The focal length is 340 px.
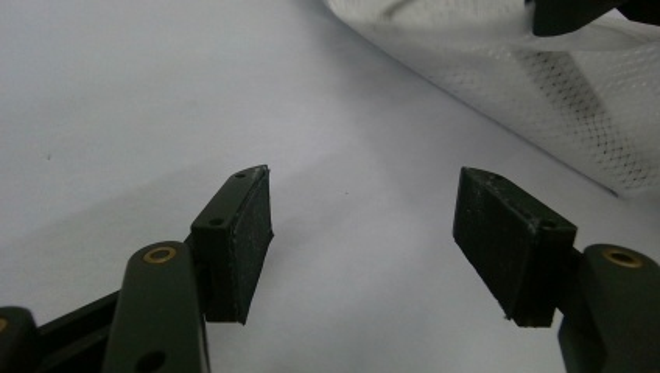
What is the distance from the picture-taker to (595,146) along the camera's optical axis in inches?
8.53

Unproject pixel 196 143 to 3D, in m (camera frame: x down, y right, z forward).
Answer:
(-0.018, -0.057, 0.144)

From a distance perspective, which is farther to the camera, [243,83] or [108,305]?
[243,83]

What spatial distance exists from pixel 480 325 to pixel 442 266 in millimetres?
31

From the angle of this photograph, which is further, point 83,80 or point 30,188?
point 83,80

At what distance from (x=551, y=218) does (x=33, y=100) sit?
175 millimetres

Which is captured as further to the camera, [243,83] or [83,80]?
[243,83]

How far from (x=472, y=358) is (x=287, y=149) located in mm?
124

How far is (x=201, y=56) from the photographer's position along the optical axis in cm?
16.4

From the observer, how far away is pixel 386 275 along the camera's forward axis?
150mm

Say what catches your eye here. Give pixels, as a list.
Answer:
- mesh [545, 86]

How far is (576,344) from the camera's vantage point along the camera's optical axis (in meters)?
0.063

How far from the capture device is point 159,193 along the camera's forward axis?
0.130 metres

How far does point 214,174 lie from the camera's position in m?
0.141

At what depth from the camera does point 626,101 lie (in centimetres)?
19.9

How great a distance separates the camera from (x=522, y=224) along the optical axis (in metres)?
0.073

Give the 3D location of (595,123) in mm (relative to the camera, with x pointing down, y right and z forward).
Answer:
(-40, 167, 210)
